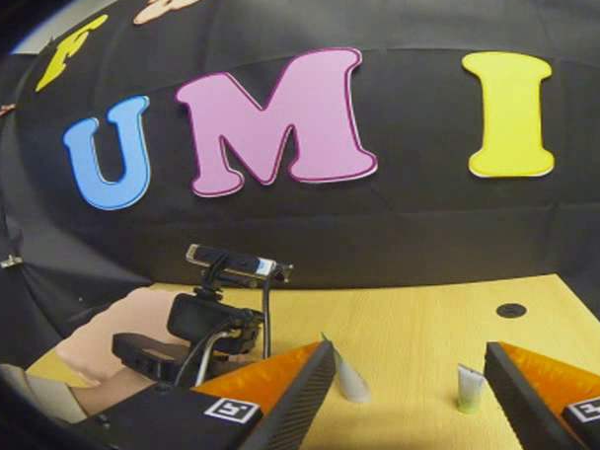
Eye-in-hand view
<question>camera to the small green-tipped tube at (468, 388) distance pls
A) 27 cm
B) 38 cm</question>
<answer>A)</answer>
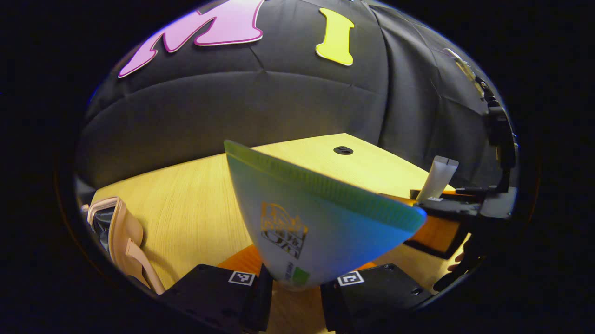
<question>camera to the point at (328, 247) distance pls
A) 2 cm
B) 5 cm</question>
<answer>B)</answer>
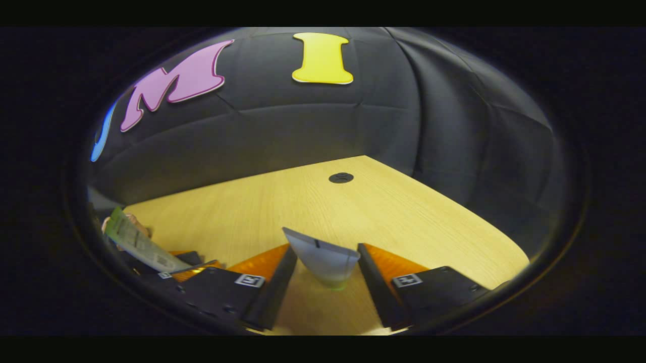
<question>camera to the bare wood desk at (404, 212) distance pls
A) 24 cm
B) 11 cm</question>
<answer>A)</answer>
